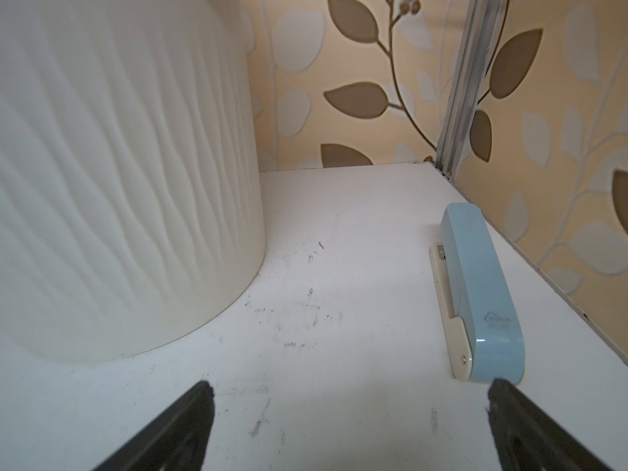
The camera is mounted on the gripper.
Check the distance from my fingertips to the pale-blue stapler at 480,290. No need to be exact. The pale-blue stapler at 480,290 lies roughly 6 inches from the fingertips.
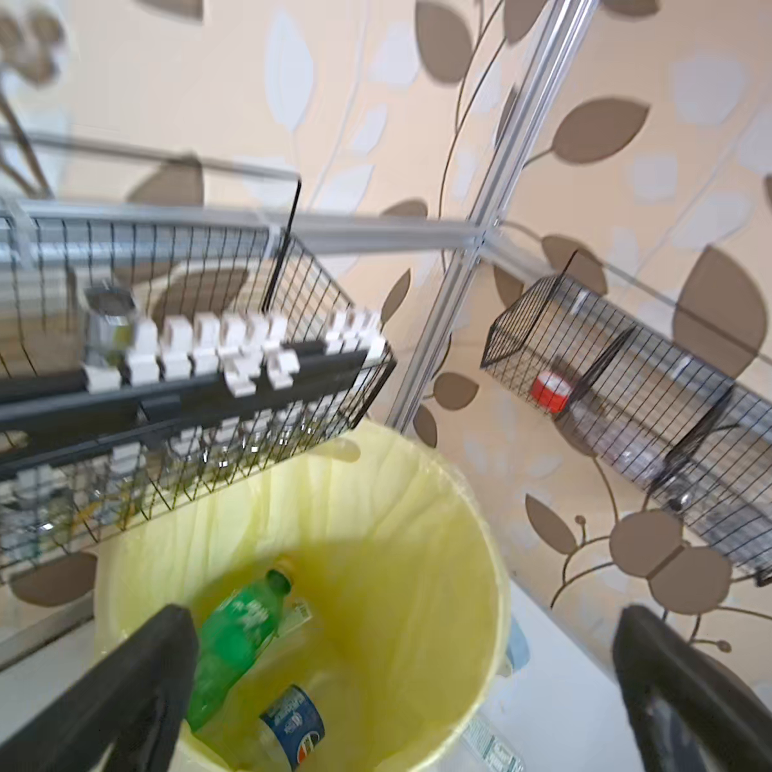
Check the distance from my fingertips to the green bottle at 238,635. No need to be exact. The green bottle at 238,635 lies roughly 16 inches from the fingertips.
